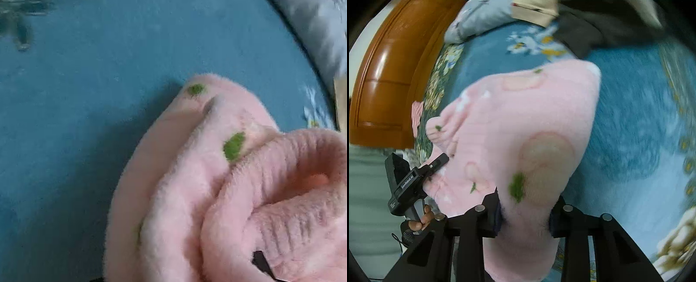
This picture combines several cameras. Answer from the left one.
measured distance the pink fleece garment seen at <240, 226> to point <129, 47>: 15.2 centimetres
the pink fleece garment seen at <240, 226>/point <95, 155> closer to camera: the pink fleece garment seen at <240, 226>
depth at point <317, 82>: 36.2 centimetres
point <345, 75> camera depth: 34.6 centimetres
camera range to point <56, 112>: 15.1 centimetres
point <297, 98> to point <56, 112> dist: 27.1 centimetres
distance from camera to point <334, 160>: 11.0 centimetres
